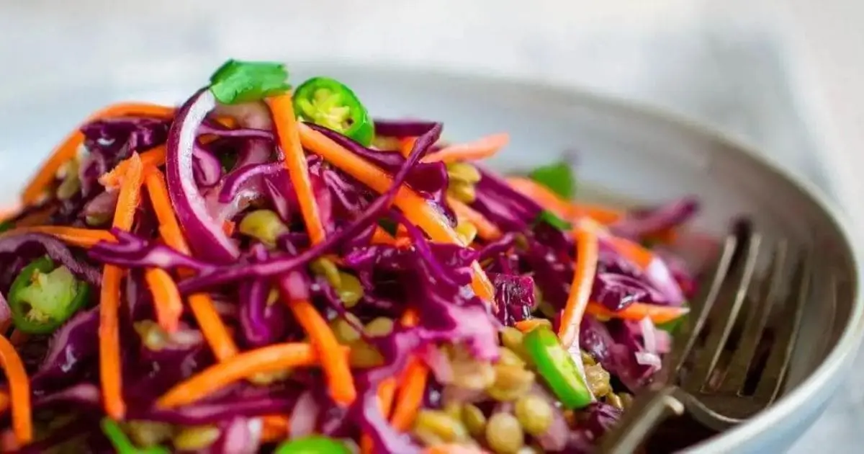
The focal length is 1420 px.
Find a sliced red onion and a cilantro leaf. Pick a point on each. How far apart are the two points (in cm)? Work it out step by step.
Sliced red onion: at (186, 183), depth ≈ 23.4 cm
Cilantro leaf: at (248, 81), depth ≈ 25.5 cm
Gap in the image plane ≈ 2.0 cm
Depth gap = 25.5 − 23.4 = 2.1 cm
Distance = √(gap in the image plane² + depth gap²) = √(2.0² + 2.1²) = 2.9 cm
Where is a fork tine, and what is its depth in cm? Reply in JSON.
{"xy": [726, 315], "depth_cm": 27.8}
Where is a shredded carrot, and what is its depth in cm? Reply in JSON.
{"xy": [112, 298], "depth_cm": 22.7}
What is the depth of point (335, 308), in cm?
22.8
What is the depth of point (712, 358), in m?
0.263
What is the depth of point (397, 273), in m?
0.238
